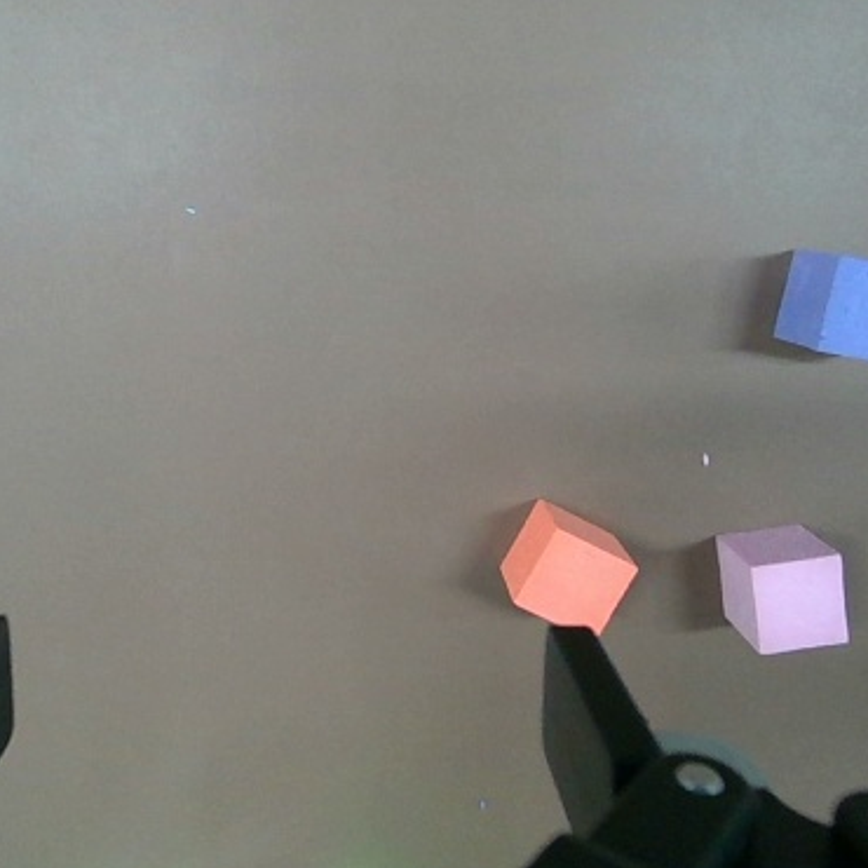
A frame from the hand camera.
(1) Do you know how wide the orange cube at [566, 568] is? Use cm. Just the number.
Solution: 7.7
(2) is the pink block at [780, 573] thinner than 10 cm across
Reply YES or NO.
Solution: YES
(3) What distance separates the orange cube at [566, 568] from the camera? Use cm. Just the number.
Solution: 59.5
